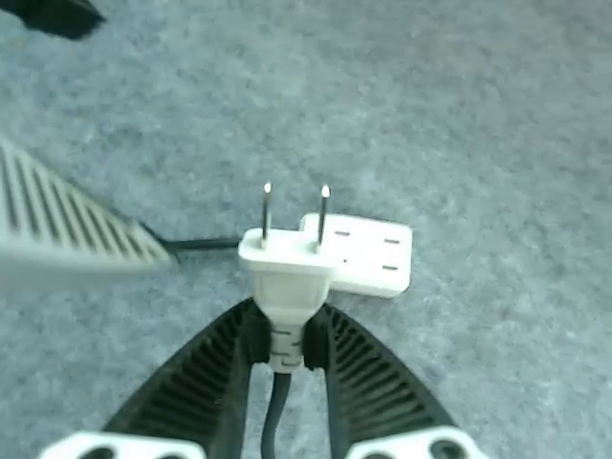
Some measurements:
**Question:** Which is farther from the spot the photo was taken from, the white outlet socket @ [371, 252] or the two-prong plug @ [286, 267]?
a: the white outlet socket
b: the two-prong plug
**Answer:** a

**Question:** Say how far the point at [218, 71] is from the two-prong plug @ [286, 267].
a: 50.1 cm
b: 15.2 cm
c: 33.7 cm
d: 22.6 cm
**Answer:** b

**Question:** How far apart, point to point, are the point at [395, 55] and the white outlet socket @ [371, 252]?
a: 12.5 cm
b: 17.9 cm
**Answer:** a

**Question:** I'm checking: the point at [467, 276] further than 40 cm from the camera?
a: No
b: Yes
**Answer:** a

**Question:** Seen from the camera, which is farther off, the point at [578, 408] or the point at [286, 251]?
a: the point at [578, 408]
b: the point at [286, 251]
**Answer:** a

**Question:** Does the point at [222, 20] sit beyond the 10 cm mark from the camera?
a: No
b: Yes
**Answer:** b

